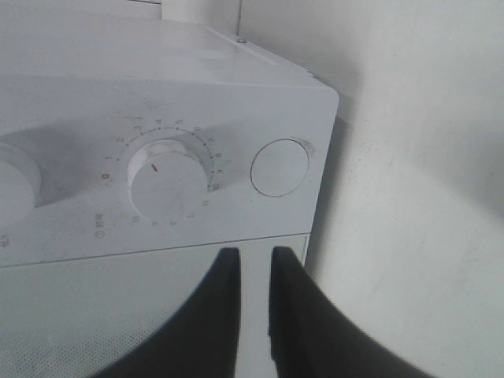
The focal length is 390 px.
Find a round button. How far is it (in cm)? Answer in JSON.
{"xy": [280, 165], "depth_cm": 21.9}
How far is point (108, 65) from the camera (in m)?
0.19
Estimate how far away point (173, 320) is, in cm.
7.8
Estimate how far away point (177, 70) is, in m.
0.20
